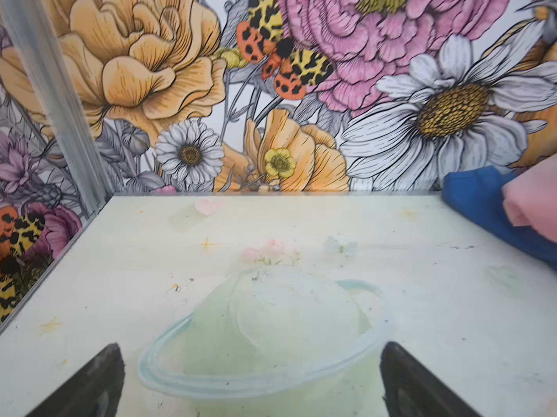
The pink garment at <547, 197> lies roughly 42 cm from the fingertips.
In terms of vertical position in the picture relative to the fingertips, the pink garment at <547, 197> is further up.
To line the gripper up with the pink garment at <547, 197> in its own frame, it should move 35 cm right and 4 cm down.
